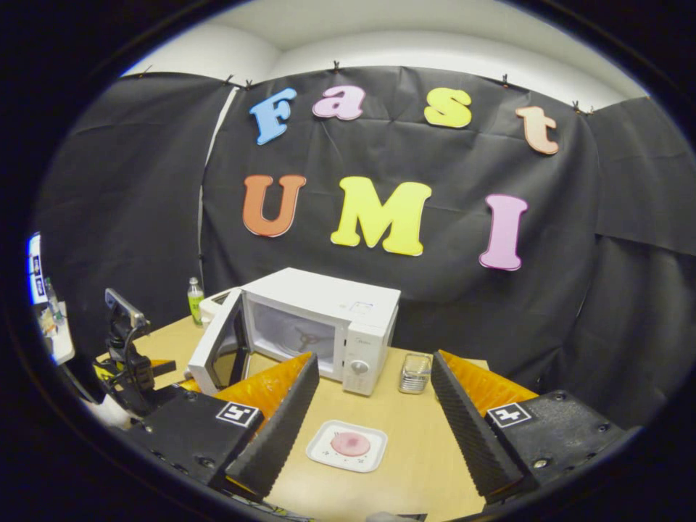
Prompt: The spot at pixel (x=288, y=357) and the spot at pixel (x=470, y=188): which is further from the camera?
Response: The spot at pixel (x=470, y=188).

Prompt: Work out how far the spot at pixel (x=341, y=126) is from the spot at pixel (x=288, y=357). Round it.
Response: 100 cm.

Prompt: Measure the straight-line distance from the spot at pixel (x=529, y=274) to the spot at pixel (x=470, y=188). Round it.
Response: 44 cm.

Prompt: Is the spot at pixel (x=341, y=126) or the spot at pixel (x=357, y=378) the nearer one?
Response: The spot at pixel (x=357, y=378).

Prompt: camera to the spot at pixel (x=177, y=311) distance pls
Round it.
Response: 92 cm.

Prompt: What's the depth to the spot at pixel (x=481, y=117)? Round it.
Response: 64 cm.

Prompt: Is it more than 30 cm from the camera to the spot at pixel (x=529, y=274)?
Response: Yes.

